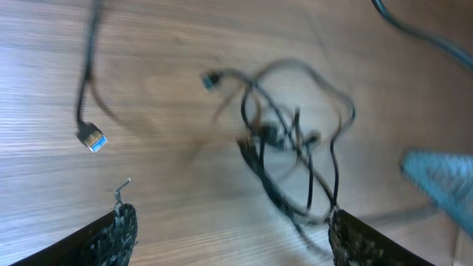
### Check whether the small plug at pixel (91, 137) sits less than 30cm away from the jaw tips.
1: Yes
2: No
1: Yes

